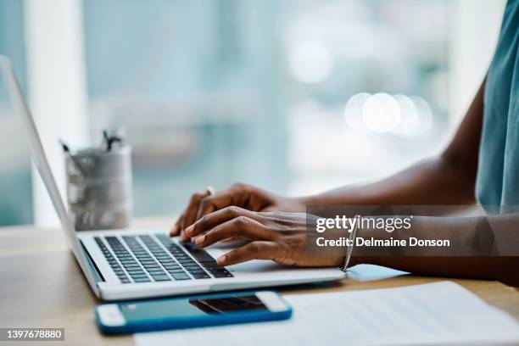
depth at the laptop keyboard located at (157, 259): 35.6 inches.
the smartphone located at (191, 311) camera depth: 29.8 inches.
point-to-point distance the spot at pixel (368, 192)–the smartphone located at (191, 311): 16.5 inches.
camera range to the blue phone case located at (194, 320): 29.2 inches.
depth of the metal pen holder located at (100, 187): 42.9 inches.
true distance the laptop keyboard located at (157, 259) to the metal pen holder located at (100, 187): 8.3 inches.
